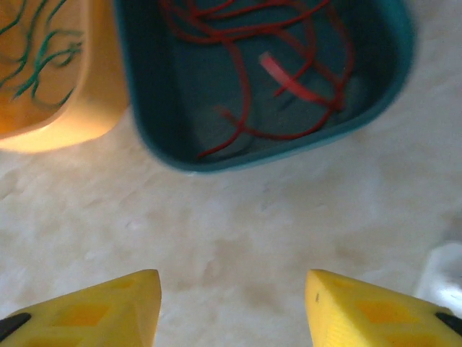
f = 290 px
so is the teal tray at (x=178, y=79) left of the tool tip or what
Reply YES or NO. YES
remaining end effector advance to the teal tray? 18.4 cm
